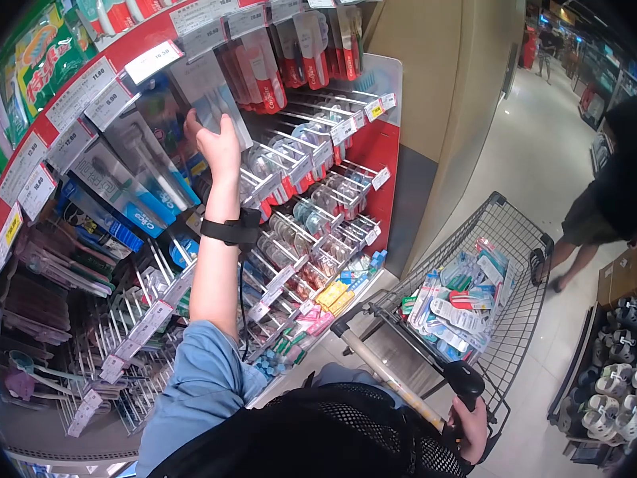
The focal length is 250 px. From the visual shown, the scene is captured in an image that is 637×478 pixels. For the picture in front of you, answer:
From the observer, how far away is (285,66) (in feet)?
1.573

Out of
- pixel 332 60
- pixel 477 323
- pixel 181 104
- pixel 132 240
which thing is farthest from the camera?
pixel 477 323

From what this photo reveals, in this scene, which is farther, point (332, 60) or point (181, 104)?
point (332, 60)

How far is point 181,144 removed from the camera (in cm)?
33.5

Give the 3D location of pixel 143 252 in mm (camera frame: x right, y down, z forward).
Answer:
(-435, 29, 495)

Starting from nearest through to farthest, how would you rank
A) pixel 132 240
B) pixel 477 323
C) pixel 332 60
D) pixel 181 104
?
pixel 181 104 → pixel 132 240 → pixel 332 60 → pixel 477 323

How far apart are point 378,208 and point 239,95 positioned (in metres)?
0.754

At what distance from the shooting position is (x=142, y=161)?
289mm

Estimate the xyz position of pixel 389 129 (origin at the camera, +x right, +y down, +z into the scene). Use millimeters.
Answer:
(209, -325, 654)

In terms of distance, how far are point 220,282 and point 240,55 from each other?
1.314 feet

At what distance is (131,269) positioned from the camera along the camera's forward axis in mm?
465

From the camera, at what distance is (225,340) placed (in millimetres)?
279

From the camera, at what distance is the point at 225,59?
35.4cm

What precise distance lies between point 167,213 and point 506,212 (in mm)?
1149

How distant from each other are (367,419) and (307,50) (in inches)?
25.71

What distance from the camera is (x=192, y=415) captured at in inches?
5.88

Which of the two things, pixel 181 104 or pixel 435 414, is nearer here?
pixel 181 104

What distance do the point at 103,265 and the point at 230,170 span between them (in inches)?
12.98

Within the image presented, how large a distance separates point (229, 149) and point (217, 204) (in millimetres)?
78

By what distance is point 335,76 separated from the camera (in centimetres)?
52.5

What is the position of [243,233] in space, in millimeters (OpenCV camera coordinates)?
(-108, -8, 341)

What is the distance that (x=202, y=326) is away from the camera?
0.281 metres
